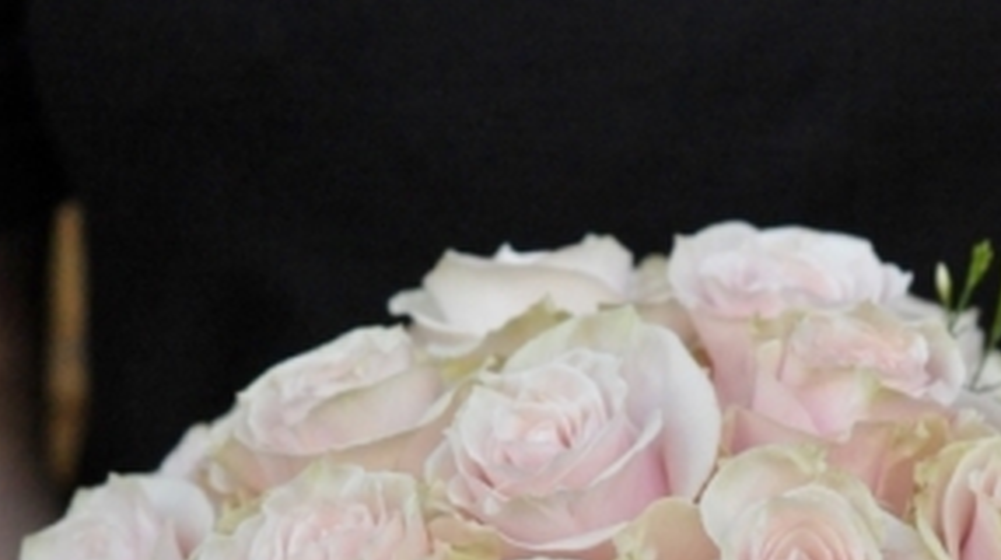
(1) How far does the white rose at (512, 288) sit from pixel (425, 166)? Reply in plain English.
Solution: The estimated distance from the white rose at (512, 288) to pixel (425, 166) is 0.196 meters.
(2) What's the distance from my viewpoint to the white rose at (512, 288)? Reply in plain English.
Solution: The estimated depth of the white rose at (512, 288) from the camera is 0.856 meters.
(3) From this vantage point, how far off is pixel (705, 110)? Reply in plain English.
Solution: From where the picture was taken, pixel (705, 110) is about 1.030 meters away.
